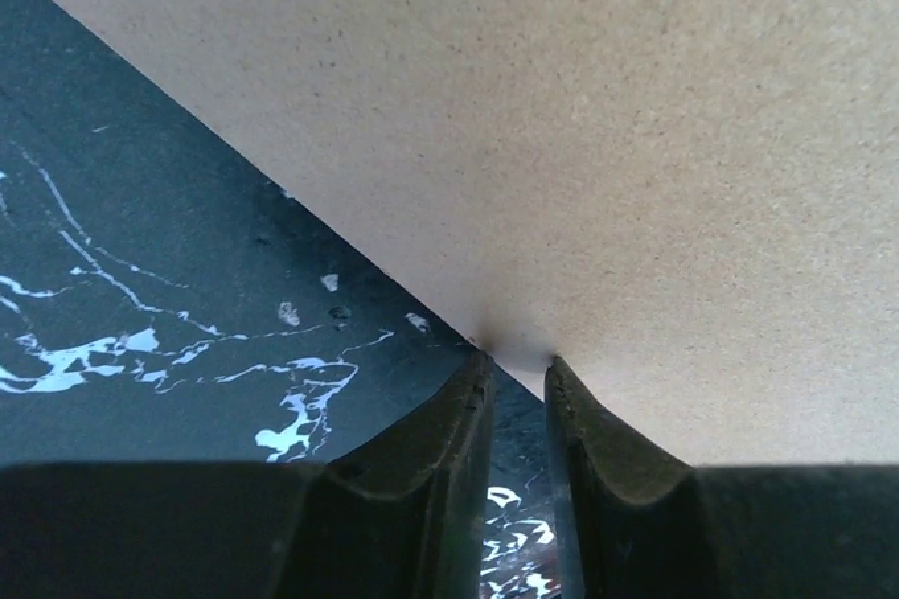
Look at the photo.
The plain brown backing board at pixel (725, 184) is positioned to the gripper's right.
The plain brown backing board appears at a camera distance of 0.11 meters.
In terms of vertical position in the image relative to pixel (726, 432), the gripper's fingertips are further up.
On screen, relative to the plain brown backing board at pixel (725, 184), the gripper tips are lower.
